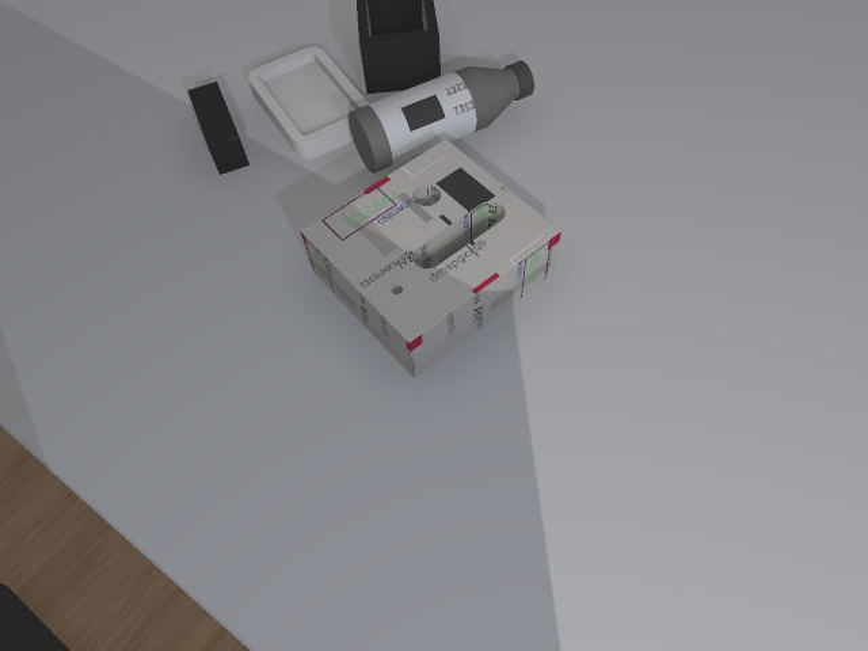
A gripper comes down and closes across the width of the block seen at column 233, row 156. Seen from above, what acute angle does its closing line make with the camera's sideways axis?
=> 20 degrees
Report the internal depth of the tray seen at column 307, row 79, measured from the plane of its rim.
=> 1.0cm
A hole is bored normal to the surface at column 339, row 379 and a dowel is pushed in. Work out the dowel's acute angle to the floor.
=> 90 degrees
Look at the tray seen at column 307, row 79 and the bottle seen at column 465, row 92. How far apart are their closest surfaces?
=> 0.8cm
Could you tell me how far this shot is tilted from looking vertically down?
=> 32 degrees
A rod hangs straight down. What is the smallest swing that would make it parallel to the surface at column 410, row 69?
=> 0 degrees
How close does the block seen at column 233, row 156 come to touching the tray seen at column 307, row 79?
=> 2.8cm
